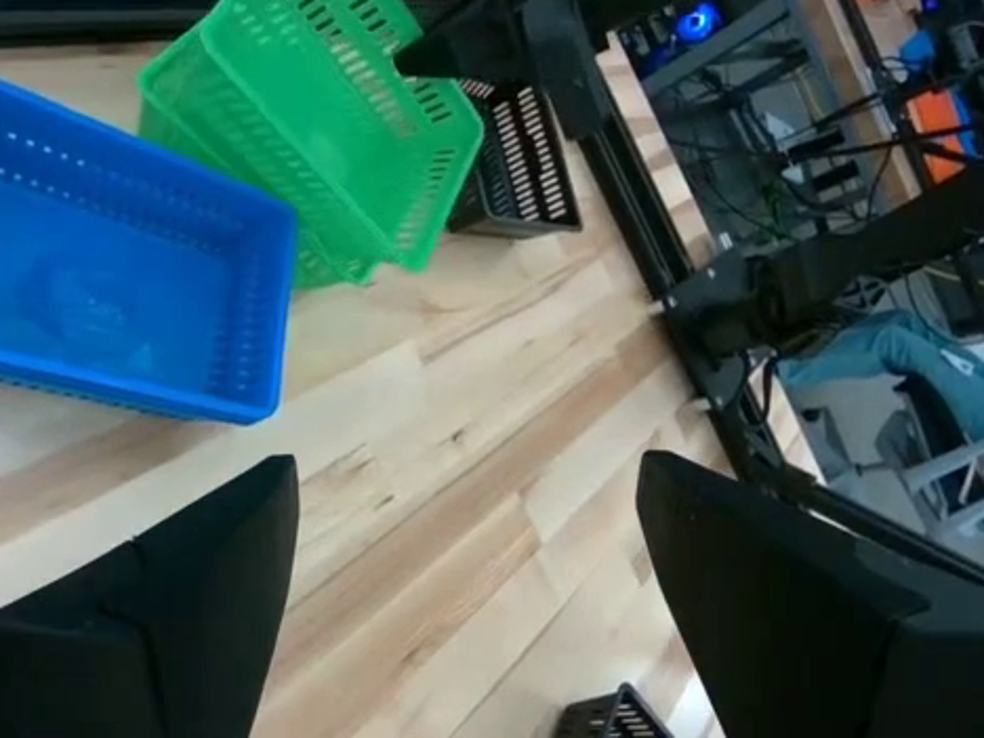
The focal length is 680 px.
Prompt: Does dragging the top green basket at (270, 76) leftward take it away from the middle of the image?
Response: yes

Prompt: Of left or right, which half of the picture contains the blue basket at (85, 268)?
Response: left

